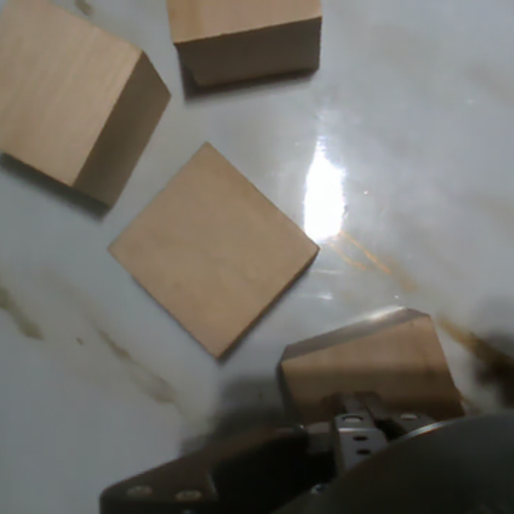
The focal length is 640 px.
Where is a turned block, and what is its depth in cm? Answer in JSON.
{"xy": [244, 40], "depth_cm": 25.8}
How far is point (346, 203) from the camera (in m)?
0.301
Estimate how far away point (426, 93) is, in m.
0.300
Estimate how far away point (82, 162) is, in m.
0.250
